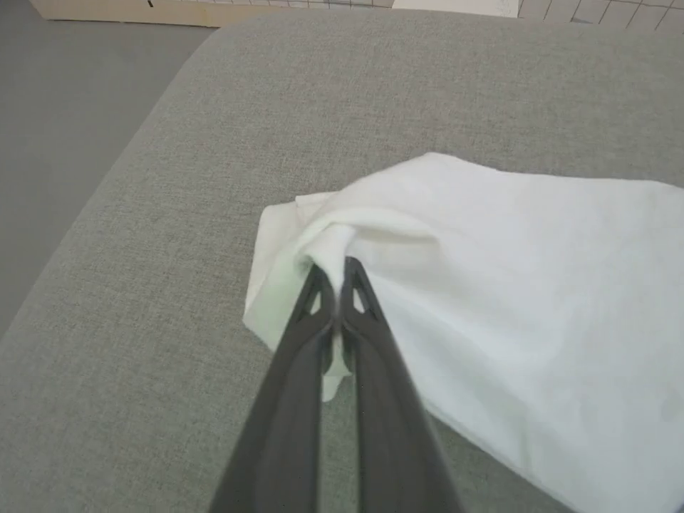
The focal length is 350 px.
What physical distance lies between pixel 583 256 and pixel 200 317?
0.635 feet

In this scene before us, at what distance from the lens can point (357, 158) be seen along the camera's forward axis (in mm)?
213

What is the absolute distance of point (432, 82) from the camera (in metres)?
0.236

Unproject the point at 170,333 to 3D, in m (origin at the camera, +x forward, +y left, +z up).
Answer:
(0.181, 0.091, -0.041)

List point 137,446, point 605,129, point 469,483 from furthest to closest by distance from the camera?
point 605,129 > point 137,446 > point 469,483

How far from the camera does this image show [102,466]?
0.515 feet

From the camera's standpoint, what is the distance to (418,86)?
23.6 cm

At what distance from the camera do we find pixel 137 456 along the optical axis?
0.157 m

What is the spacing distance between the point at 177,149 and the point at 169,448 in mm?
196

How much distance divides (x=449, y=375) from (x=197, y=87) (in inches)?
11.15

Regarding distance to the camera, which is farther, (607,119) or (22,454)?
(607,119)

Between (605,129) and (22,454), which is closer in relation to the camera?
(22,454)

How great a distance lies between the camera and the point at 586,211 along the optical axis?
18.0cm

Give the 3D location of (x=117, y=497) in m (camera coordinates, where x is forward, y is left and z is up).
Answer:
(0.150, 0.101, -0.108)

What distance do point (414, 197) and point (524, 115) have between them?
0.103 m

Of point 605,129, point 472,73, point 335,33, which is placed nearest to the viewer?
point 605,129

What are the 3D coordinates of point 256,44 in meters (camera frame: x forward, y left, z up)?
(0.299, 0.076, 0.189)

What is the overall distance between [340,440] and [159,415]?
0.289 feet

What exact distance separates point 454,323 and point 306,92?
0.198 m

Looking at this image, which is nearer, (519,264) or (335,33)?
(519,264)

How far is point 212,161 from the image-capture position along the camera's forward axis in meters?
0.236

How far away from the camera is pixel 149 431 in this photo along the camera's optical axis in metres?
0.161

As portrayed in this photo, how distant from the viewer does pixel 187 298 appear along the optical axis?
189 mm
